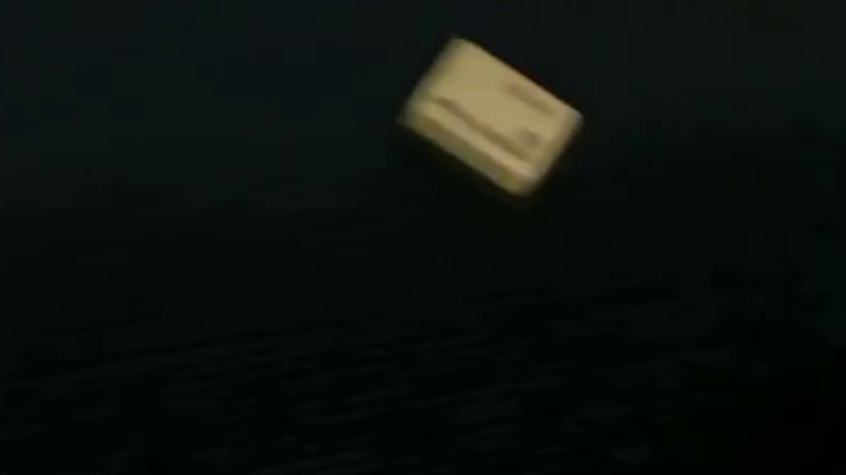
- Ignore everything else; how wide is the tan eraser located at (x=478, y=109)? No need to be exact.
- 3cm
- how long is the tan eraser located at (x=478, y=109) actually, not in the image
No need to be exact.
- 4cm
